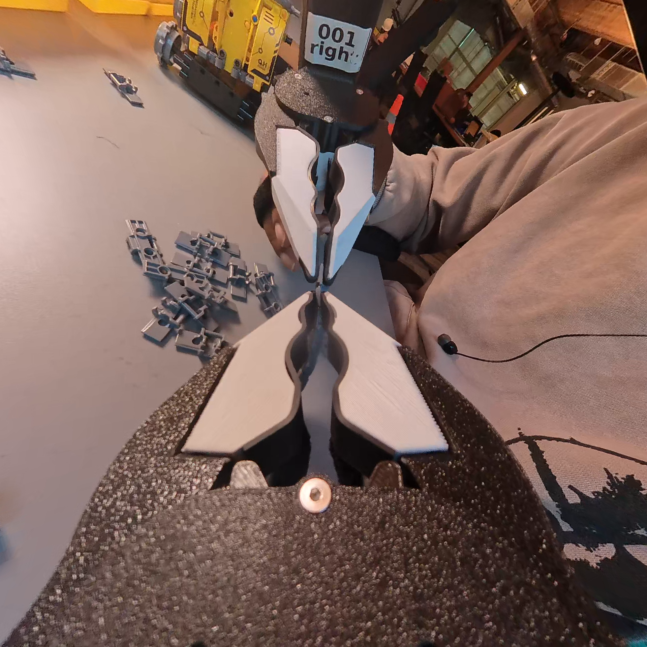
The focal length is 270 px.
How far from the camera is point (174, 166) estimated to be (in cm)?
23.5

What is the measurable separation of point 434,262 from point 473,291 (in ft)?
2.68

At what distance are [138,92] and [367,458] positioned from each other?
0.36 m

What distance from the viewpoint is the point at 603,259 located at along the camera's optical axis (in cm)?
20.4

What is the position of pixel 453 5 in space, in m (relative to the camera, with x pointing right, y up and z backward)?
(0.420, 1.030, -0.880)

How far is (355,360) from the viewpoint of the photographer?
0.300 ft

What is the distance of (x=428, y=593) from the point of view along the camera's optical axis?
41 millimetres

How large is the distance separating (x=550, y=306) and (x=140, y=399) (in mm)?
290

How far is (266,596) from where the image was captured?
40 millimetres

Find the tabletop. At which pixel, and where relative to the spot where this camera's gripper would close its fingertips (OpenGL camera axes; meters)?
[87,175], offset (-0.158, 0.085, -0.029)

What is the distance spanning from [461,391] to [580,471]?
8.4 centimetres

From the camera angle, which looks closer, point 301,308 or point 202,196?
point 301,308

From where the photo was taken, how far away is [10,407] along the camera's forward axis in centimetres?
11.0

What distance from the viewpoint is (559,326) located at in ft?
0.68

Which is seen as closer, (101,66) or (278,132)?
(278,132)

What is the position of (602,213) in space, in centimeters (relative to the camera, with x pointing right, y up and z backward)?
(22.6, 8.9, -22.1)

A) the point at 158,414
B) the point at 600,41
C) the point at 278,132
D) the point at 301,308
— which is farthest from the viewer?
the point at 600,41

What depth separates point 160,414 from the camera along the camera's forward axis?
0.07 m
